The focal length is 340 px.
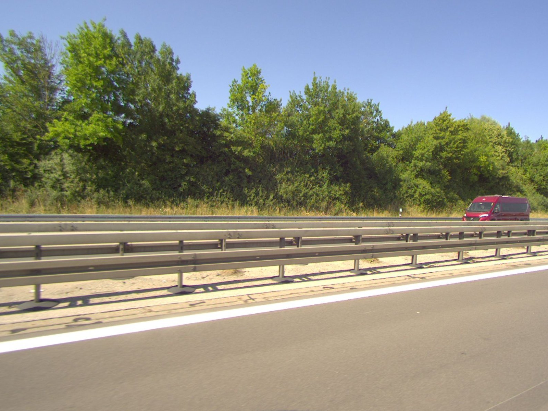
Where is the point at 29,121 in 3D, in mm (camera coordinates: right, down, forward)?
(-15126, -4995, 21758)

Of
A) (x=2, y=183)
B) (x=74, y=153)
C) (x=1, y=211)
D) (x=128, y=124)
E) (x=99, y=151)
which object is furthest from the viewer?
(x=128, y=124)

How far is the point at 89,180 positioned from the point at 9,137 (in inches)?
185

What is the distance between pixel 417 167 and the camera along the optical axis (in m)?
36.1

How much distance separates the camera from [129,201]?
70.2 ft

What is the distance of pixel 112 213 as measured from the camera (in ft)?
56.7

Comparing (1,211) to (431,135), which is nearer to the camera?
(1,211)

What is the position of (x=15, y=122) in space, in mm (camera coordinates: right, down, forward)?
(-15519, -4788, 21165)

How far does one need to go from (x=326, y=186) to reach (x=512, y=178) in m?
34.1

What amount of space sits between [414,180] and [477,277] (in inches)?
1189

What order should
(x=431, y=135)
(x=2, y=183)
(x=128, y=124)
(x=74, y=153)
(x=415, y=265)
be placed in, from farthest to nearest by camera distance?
(x=431, y=135), (x=128, y=124), (x=74, y=153), (x=2, y=183), (x=415, y=265)

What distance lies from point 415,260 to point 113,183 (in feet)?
64.1

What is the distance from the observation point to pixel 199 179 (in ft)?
81.3

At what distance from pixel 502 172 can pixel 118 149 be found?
4710cm

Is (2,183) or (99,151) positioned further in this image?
(99,151)

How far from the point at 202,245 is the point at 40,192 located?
17336 millimetres

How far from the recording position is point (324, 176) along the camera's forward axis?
30689 mm

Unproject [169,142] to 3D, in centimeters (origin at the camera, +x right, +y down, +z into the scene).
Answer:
(-716, -415, 2356)

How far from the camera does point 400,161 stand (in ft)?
119

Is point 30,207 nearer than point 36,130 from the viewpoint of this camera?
Yes

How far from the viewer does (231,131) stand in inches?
985

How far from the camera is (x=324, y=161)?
30589 mm

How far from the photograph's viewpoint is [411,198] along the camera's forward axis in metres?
35.0
